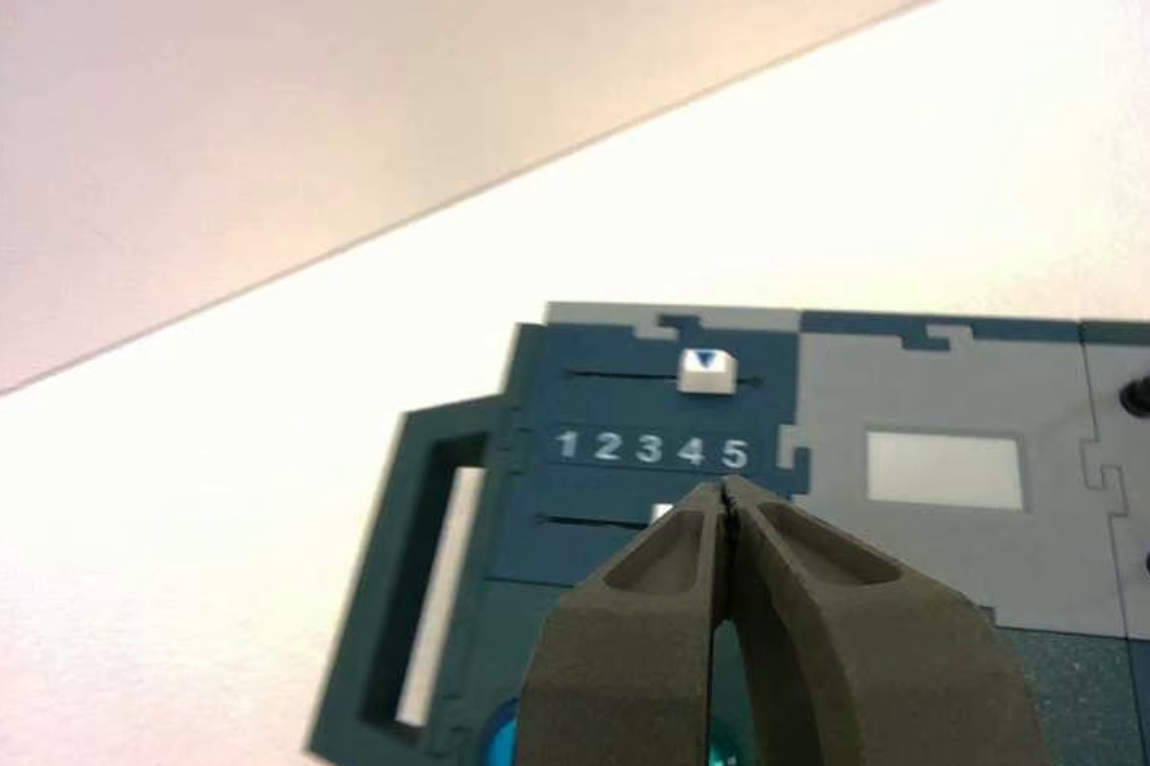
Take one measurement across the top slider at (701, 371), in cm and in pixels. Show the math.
Physical span: about 2.0 cm
Edge pixels: (678, 371), (736, 371)
Span in pixels = 736 - 678 = 58 px
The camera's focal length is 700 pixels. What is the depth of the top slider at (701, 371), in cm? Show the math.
Distance = focal length * physical span / span in pixels = 700 * 2.0 / 58 = 24.1 cm
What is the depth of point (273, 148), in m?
0.354
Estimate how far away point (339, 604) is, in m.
0.323
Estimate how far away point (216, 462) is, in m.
0.363
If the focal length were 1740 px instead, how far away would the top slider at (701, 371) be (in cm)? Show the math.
Distance = focal length * physical span / span in pixels = 1740 * 2.0 / 58 = 60.0 cm
